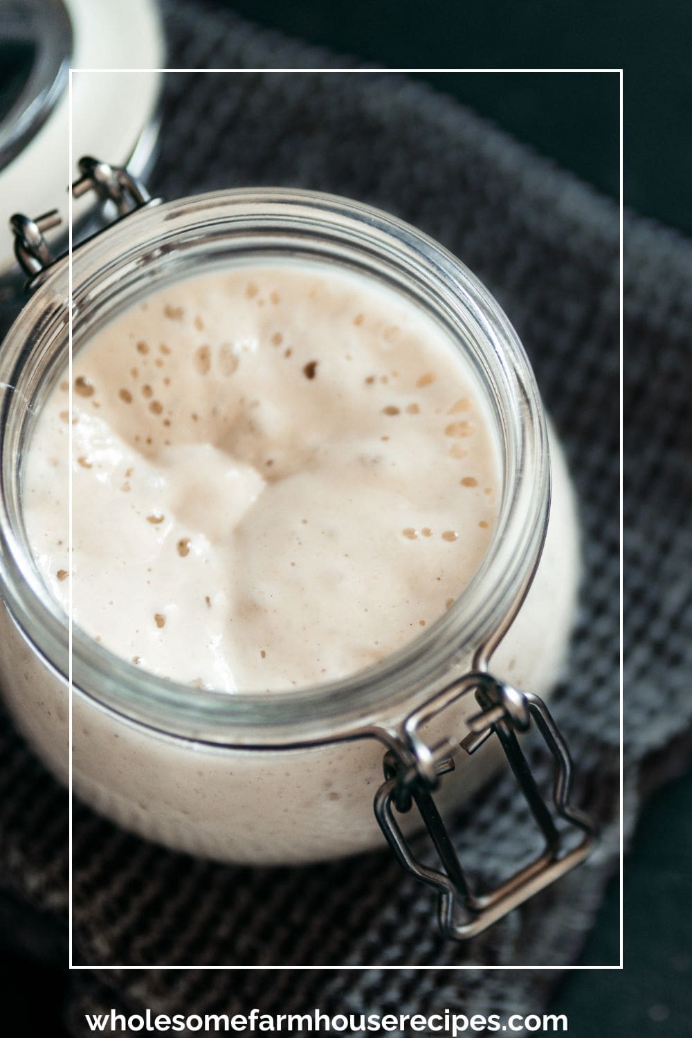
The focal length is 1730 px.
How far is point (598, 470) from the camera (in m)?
0.396
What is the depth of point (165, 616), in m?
0.309
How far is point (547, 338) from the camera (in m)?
0.400
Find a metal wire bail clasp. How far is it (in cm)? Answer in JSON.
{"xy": [439, 759], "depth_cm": 30.2}
